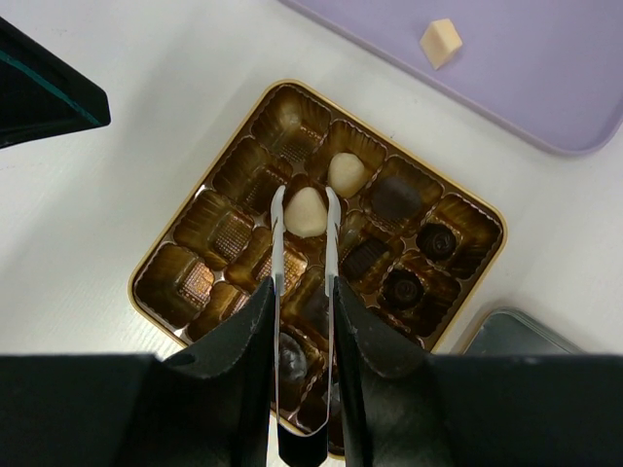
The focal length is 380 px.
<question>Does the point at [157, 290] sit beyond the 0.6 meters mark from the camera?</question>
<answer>no</answer>
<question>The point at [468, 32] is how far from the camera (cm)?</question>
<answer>about 30.0 centimeters</answer>
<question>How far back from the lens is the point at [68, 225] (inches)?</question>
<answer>about 12.0 inches</answer>
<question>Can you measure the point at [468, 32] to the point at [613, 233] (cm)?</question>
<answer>about 19.0 centimeters</answer>
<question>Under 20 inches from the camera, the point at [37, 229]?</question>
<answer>yes</answer>
